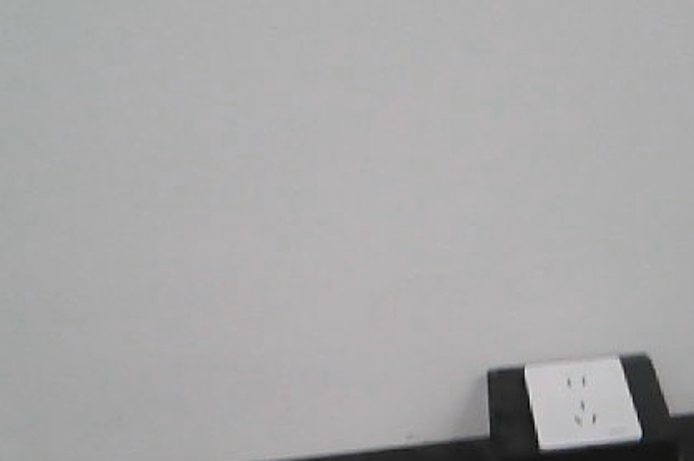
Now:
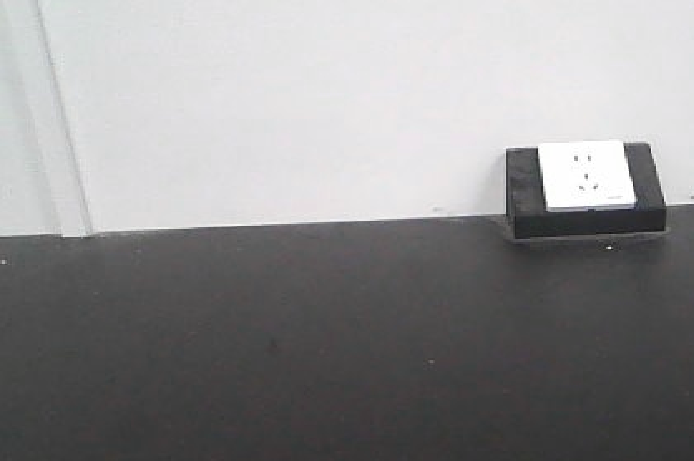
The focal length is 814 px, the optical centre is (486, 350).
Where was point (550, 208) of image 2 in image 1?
[543, 446]
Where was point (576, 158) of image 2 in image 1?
[570, 382]
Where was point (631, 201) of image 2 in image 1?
[637, 435]
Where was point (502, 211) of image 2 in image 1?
[485, 436]
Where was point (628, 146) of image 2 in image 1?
[626, 362]
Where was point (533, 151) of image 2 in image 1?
[519, 373]
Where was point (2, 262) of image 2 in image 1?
out of view
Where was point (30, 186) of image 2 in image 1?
out of view
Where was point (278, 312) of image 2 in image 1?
out of view
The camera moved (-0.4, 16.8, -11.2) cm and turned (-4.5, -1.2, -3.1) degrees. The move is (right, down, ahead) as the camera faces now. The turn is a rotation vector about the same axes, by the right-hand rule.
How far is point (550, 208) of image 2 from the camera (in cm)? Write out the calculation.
Match in image 1: (543, 446)
Lens distortion: small
Without the rotation = (543, 446) rotated by (4.5, 1.2, 3.1) degrees = (556, 385)
Shift in y = 385 − 208 = 177 px
Pixels from centre = 385 − 350 = 35 px
Depth = (focal length × move down − pixels from centre × move ahead) / shift = (814 × 16.8 − 35 × (-11.2)) / 177 = (13675.2 − (-392)) / 177 = 14067.2 / 177 = 79.5 cm
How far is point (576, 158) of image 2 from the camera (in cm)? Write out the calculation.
Match in image 1: (570, 382)
Lens distortion: small
Without the rotation = (570, 382) rotated by (4.5, 1.2, 3.1) degrees = (587, 323)
Shift in y = 323 − 158 = 165 px
Pixels from centre = 323 − 350 = -27 px
Depth = (focal length × move down − pixels from centre × move ahead) / shift = (814 × 16.8 − (-27) × (-11.2)) / 165 = (13675.2 − 302.4) / 165 = 13372.8 / 165 = 81.0 cm
